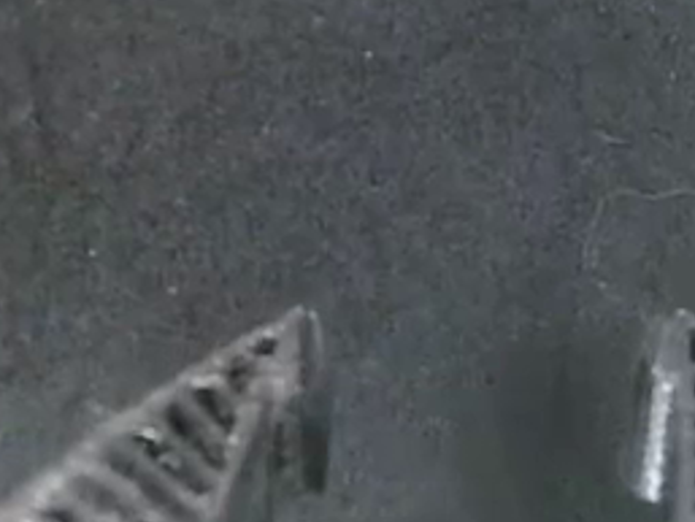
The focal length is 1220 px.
Tell me the distance from the viewpoint to the spot at pixel (x=436, y=439).
[A] 181 millimeters [B] 279 millimeters
Answer: A
Roughly how far is the spot at pixel (x=223, y=220) from the spot at pixel (x=436, y=439) in the actual scene?
[A] 45 millimeters [B] 28 millimeters
Answer: A
Say the depth of the spot at pixel (x=674, y=274).
[A] 188 millimeters [B] 107 millimeters
Answer: A
